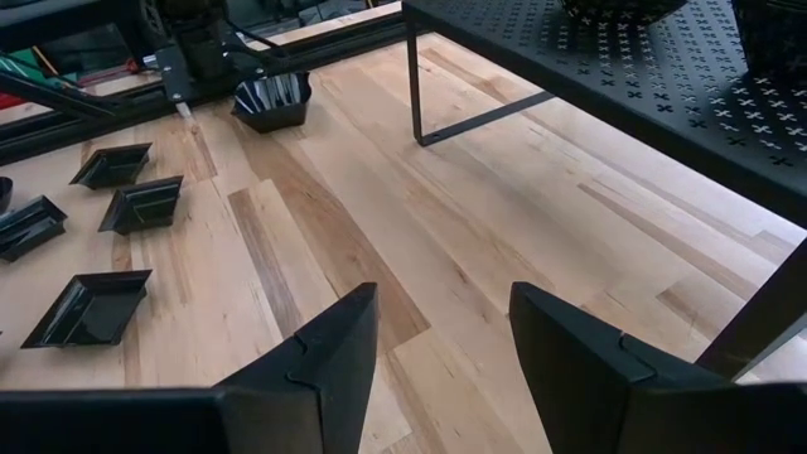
The side-to-side move that centers the gripper on the mini shaped plate at 85,320 is 25 centimeters to the left.
The remaining forward travel before the fingers are even with the mini shaped plate at 85,320 is 15 centimeters.
